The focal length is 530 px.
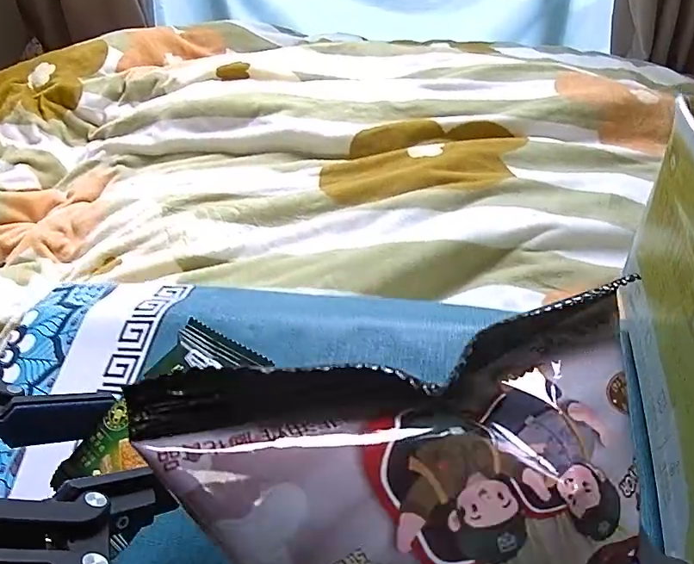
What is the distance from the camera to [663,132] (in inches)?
27.93

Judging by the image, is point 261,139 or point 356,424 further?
point 261,139

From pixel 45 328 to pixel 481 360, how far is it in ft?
1.044

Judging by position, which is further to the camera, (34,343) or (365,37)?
(365,37)

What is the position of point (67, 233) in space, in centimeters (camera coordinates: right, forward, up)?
(-43.2, 73.6, 8.9)

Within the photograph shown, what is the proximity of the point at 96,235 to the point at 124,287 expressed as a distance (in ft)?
1.433

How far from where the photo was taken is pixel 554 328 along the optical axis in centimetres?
9.3

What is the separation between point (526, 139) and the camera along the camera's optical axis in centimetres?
71.1

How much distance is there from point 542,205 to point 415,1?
894mm

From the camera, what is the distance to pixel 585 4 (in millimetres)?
1146

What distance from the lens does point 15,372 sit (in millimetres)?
288

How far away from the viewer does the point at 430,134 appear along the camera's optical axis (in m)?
0.738

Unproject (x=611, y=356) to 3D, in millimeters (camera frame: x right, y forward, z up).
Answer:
(50, 91, -13)

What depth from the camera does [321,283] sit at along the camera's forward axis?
0.542 m

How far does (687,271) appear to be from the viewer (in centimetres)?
17.1

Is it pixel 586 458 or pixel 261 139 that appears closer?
pixel 586 458

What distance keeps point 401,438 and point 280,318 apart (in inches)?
8.52
